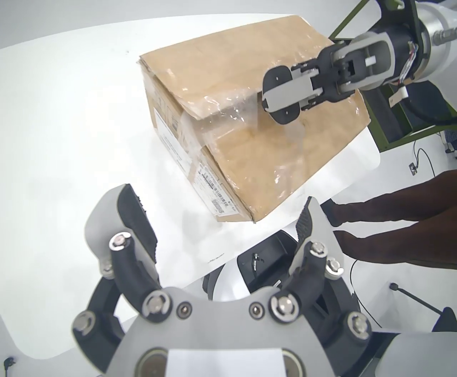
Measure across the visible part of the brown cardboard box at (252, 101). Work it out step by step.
Real size: about 24.2 cm
Endpoints: (214, 33), (299, 186)
Size in the image = sqrt((299 - 214)^2 + (186 - 33)^2) = 175 px
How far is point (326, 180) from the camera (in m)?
0.44
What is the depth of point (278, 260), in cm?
76.1
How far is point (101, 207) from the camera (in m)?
0.08
